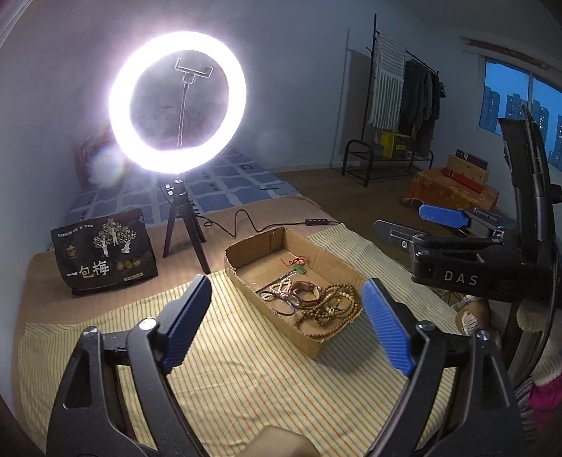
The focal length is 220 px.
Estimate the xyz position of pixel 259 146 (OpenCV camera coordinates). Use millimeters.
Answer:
(-183, -699, 1802)

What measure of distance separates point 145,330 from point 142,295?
399 mm

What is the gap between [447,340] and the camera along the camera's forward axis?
0.202ft

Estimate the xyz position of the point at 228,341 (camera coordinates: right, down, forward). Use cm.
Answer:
(-8.5, 18.4, 32.4)

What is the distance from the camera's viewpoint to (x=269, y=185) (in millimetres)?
922

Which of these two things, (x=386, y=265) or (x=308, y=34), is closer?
(x=386, y=265)

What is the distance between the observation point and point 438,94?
1686 mm

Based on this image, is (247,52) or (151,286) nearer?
(151,286)

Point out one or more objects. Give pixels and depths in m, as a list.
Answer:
- green stone (298, 267): 0.477 m
- small tripod (181, 206): 0.414 m
- shallow cardboard box (317, 344): 0.277 m
- clothes rack (403, 111): 1.810 m
- black snack bag (103, 255): 0.343 m

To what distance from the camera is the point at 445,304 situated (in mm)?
398

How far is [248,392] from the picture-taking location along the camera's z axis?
0.252 meters

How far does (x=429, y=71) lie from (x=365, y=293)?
103.52 inches

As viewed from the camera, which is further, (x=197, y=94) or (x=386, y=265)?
(x=386, y=265)

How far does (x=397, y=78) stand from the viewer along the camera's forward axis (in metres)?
1.591

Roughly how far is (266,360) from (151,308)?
0.758ft

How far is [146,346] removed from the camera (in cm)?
6.1

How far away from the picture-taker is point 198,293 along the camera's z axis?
0.327 ft

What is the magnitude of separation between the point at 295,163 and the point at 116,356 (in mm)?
2134
